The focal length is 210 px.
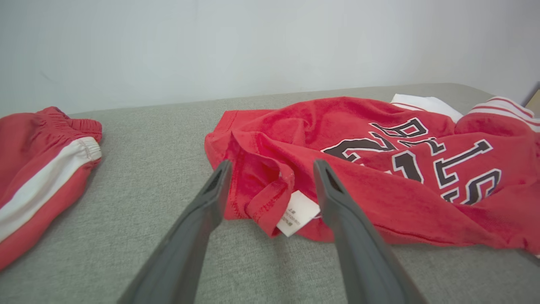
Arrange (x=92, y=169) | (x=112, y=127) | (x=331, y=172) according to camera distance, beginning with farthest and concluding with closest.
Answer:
(x=112, y=127)
(x=92, y=169)
(x=331, y=172)

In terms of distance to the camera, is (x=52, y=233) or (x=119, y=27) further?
(x=119, y=27)

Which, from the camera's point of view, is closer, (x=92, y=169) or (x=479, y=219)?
(x=479, y=219)

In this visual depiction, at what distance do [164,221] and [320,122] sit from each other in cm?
18.7

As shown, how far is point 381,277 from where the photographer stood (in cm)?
5.4

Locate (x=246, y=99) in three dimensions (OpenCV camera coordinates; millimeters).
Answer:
(-38, -83, 365)

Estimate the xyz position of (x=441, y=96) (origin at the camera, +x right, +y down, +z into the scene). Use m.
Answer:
(0.353, -0.100, 0.410)

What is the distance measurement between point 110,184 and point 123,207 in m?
0.034

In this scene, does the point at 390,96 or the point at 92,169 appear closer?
the point at 92,169

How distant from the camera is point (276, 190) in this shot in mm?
141

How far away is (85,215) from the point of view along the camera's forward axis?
0.158 meters

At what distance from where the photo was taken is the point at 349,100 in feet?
0.848

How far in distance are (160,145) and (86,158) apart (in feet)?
0.215

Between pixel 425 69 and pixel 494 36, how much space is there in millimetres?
300

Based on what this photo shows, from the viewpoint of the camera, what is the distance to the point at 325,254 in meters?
0.145

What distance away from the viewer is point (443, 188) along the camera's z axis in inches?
7.20

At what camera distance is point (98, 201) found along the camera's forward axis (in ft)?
0.553

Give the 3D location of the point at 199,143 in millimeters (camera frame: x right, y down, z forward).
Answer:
(-77, -3, 236)

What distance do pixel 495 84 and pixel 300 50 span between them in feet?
2.983

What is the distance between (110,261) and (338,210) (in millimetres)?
153

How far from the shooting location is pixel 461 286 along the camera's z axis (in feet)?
0.441

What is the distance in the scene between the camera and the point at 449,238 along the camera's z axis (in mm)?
147

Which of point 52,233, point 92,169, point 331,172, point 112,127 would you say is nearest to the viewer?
point 331,172
